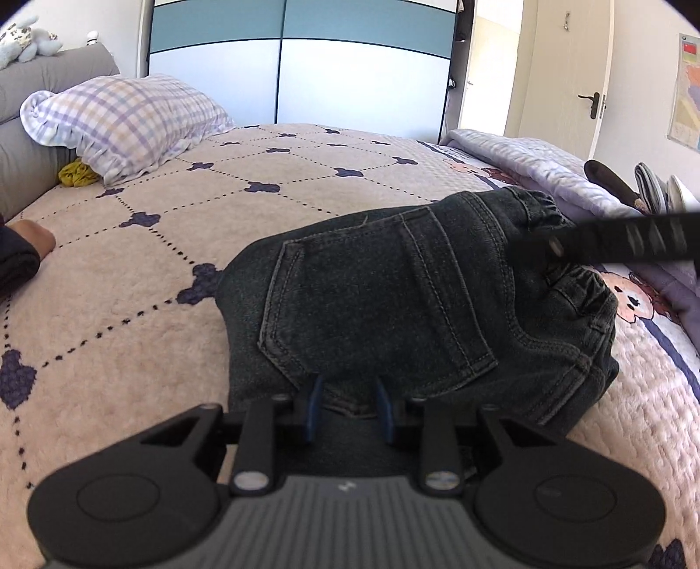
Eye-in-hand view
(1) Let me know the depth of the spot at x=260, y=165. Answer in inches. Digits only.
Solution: 23.8
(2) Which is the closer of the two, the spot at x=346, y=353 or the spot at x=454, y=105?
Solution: spot at x=346, y=353
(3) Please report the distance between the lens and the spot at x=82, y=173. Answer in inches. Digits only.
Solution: 19.9
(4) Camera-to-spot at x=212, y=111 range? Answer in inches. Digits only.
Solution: 34.9
